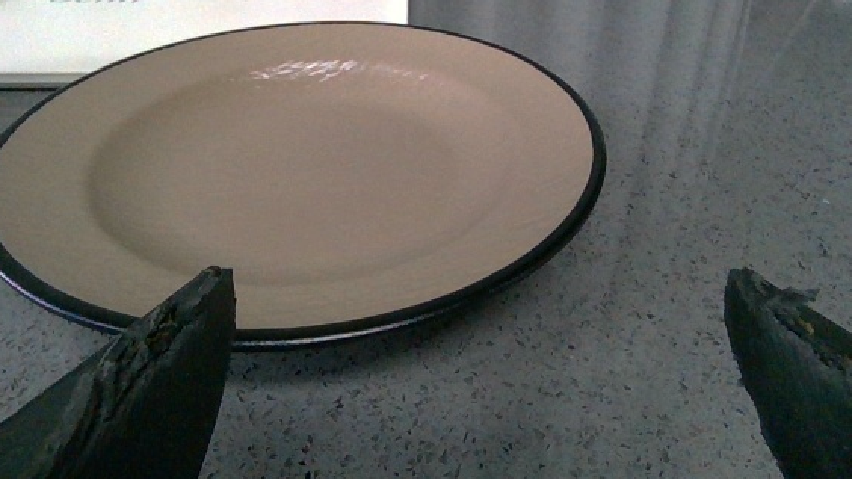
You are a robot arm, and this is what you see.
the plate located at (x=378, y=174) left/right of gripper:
left
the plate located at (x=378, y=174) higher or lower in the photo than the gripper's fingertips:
higher
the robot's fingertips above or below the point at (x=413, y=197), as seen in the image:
below
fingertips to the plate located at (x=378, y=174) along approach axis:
15 centimeters
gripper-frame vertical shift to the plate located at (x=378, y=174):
down 7 centimeters
